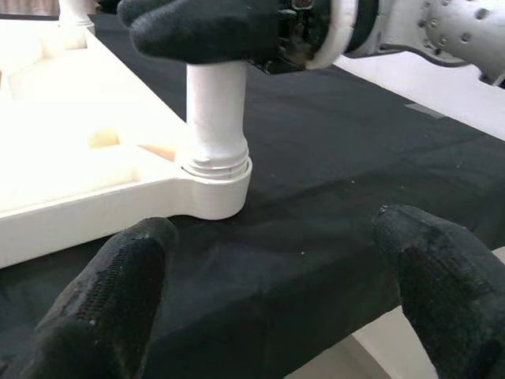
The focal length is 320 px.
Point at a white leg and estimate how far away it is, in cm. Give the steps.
Position in the image: (216, 151)
Opposite edges: (187, 120), (242, 120)
Apparent size = 242 - 187 = 55 px
Real size ≈ 3.7 cm
Distance from the camera = focal length × real size / apparent size = 320 × 3.7 / 55 = 21.5 cm
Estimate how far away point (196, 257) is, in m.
0.214
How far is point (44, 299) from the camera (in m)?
0.177
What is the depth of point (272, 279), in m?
0.213
